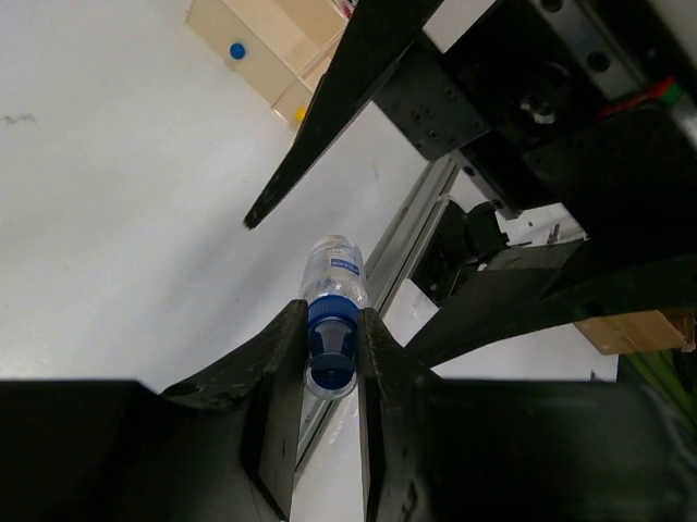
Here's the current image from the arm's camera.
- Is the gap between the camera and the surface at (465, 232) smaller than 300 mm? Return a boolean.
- false
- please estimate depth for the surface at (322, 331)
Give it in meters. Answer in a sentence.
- The estimated depth of the surface at (322, 331) from the camera is 0.148 m.
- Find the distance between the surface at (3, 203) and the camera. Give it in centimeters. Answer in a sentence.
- The camera sees the surface at (3, 203) at a depth of 38.0 cm.
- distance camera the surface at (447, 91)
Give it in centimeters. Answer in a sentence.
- Along the camera's viewing axis, the surface at (447, 91) is 15.0 cm out.
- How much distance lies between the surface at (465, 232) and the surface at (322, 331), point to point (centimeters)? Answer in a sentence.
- The real-world distance between the surface at (465, 232) and the surface at (322, 331) is approximately 54.2 cm.
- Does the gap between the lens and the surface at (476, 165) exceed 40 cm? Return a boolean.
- false
